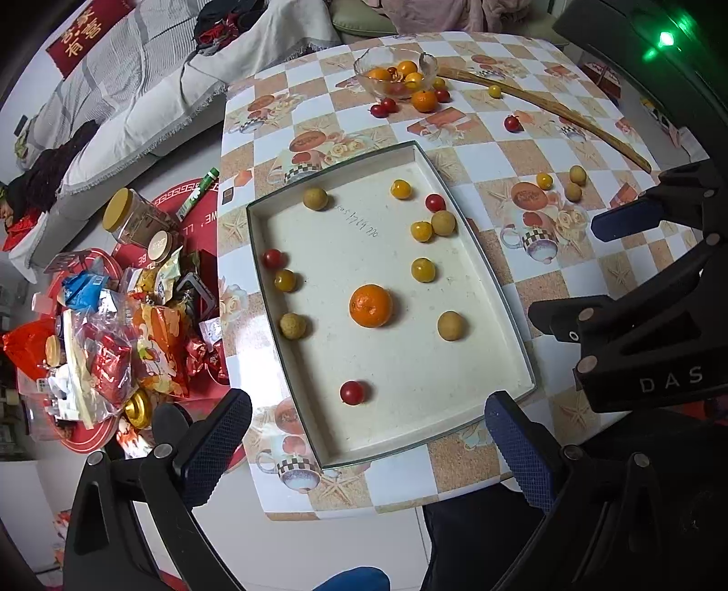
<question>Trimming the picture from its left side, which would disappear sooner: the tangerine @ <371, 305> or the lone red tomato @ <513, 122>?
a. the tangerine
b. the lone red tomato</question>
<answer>a.</answer>
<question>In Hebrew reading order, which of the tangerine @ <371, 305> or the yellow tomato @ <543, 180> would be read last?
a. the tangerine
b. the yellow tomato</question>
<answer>a.</answer>
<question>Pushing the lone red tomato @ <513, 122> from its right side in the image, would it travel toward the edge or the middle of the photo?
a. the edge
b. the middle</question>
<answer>b.</answer>
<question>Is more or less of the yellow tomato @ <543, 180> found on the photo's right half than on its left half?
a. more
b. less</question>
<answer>a.</answer>
